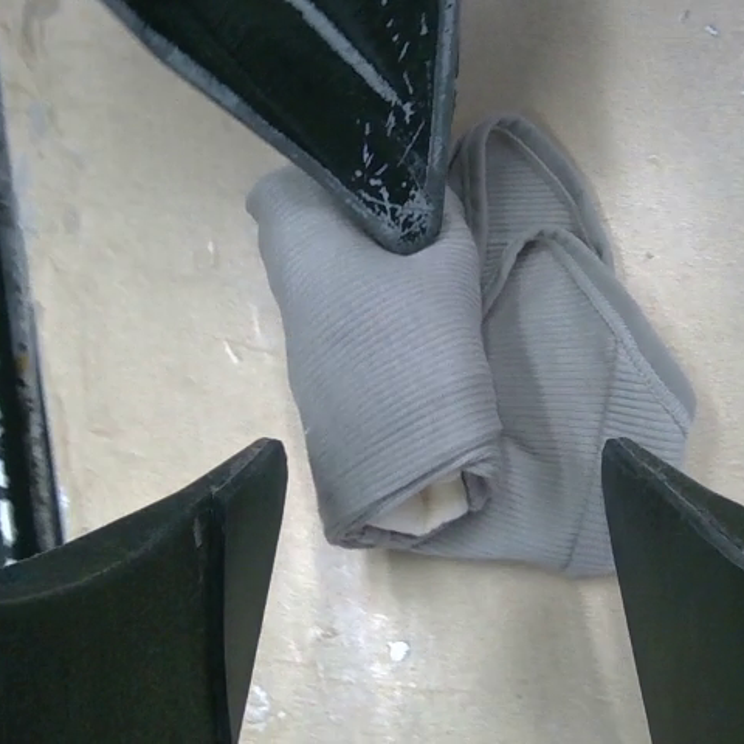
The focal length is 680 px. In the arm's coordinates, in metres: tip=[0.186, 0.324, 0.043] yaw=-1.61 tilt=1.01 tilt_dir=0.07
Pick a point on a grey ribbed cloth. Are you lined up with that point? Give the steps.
Grey ribbed cloth: pixel (481, 360)
Where the gripper would land if lowered vertically: (444, 451)
Gap right in the picture ≈ 0.008 m
Gap up in the picture ≈ 0.020 m
Picture right, in the arm's axes = (cos(yaw), sin(yaw)) = (cos(-1.61), sin(-1.61)) = (-0.039, -0.999)
Picture up, in the arm's axes = (-sin(yaw), cos(yaw)) = (0.999, -0.039)
Move = gap right * picture right + gap up * picture up = 0.008 * (-0.039, -0.999) + 0.020 * (0.999, -0.039) = (0.020, -0.009) m
New position = tip + move = (0.186, 0.324) + (0.020, -0.009) = (0.206, 0.315) m
Length of the move = sqrt(0.020^2 + (-0.009)^2) = 0.022 m
Lined up (within 0.02 m)? 0.022 >= 0.02, so no
